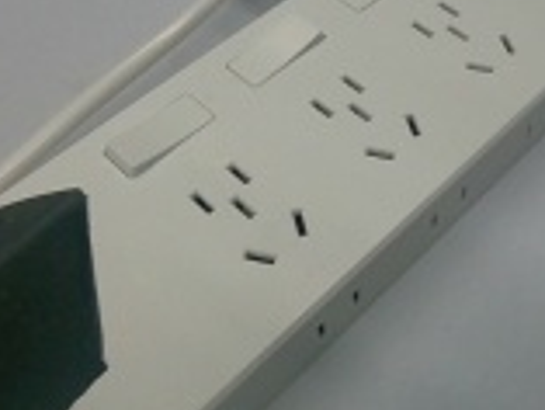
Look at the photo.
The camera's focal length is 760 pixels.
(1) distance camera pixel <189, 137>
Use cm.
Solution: Roughly 21.7 cm.
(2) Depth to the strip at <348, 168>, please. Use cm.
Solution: Roughly 20.5 cm.
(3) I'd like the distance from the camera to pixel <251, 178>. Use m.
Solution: Roughly 0.207 m.
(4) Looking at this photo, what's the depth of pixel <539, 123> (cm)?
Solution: Roughly 22.3 cm.
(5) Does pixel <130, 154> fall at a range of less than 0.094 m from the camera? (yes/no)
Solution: No.
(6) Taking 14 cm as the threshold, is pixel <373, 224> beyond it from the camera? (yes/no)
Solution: Yes.
